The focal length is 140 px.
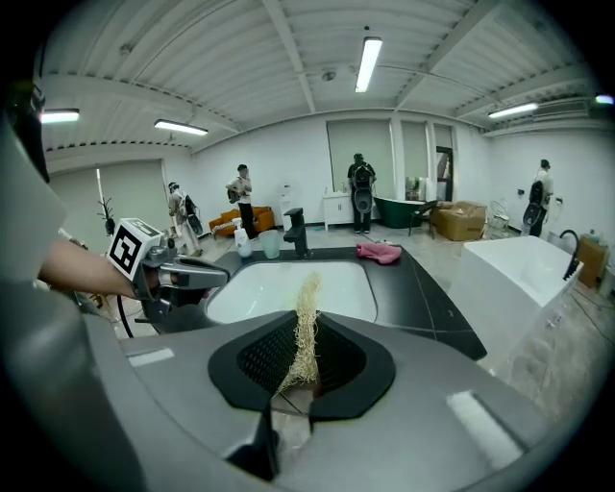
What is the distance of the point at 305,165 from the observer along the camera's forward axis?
3317 mm

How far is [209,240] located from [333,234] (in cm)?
340.1

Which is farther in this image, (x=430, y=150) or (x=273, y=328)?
(x=430, y=150)

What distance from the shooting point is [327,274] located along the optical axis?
0.478m

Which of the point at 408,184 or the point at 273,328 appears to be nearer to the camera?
the point at 273,328

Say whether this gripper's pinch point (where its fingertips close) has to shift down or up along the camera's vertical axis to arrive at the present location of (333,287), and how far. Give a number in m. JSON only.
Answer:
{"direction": "down", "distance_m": 0.092}

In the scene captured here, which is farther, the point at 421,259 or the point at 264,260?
the point at 421,259

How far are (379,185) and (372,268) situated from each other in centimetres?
358.1

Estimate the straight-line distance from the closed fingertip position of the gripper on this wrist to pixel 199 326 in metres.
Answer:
0.335

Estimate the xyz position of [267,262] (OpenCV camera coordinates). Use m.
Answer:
(-0.157, 0.094, 0.559)

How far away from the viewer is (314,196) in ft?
11.620

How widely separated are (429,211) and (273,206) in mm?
3634

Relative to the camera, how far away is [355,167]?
2.427 metres

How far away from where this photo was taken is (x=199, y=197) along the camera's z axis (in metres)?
3.930

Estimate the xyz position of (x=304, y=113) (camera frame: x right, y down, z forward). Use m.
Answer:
(-0.072, -2.863, 2.720)

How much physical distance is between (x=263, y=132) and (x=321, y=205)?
2410 mm

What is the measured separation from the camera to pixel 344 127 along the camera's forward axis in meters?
2.917

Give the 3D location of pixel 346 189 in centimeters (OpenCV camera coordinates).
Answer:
(94.1, -118.9, 334.0)

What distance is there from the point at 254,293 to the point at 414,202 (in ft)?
12.247

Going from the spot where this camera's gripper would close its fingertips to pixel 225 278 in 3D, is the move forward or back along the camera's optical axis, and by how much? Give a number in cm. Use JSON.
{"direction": "forward", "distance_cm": 10.4}

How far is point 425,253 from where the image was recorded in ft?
5.976

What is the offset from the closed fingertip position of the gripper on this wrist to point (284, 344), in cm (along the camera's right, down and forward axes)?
(-0.8, 1.6, -2.4)

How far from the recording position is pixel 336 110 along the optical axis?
101.39 inches

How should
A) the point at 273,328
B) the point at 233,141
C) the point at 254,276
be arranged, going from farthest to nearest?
the point at 233,141, the point at 254,276, the point at 273,328

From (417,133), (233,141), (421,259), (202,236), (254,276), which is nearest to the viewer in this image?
(254,276)

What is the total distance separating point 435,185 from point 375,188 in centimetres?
168.7

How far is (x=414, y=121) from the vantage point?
251.1cm
